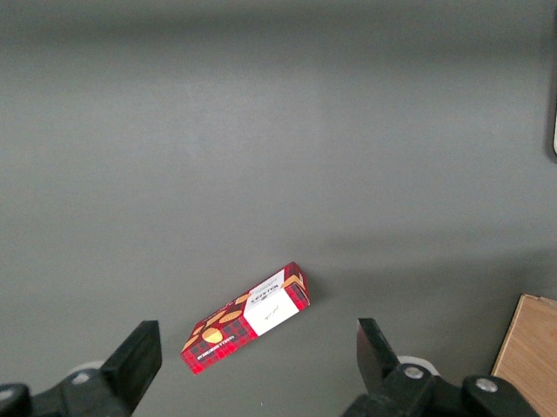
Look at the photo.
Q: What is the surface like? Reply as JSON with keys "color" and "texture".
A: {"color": "grey", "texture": "smooth"}
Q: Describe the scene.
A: A red plaid box with a white label and pictures of round, biscuit-like items lies on a plain grey surface. Two black gripper fingers reach in from the bottom edge. Part of a light brown, wood-like object is visible at the lower right.
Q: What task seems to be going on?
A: Probably picking up the box
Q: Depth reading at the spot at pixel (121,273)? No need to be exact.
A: around 0.57 m
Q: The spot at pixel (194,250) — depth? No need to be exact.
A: around 0.56 m
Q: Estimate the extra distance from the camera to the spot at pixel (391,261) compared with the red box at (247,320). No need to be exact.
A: around 0.09 m
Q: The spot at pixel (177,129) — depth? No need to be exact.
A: around 0.53 m
